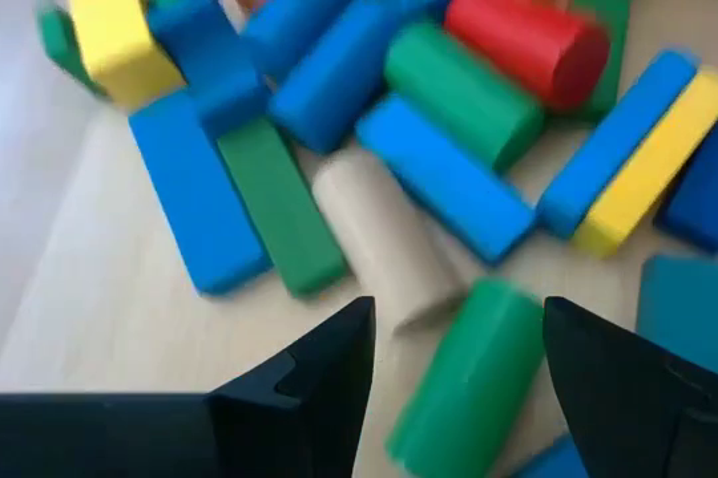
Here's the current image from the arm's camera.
Horizontally, relative to the green bar at <302, 246>, is the green wooden cylinder at <471, 100> left or right in the picture?
=> Right.
Given the green bar at <302, 246>, is the blue bar at <476, 205> left or right of it in the image?
=> Right.
If the gripper fingers can only open to 0.01 meters, is the blue bar at <476, 205> too wide to fit between them?
=> Yes.
At a 0.05 meters opening, is the cream cylinder at <399, 263> too wide for the gripper fingers?
=> No.
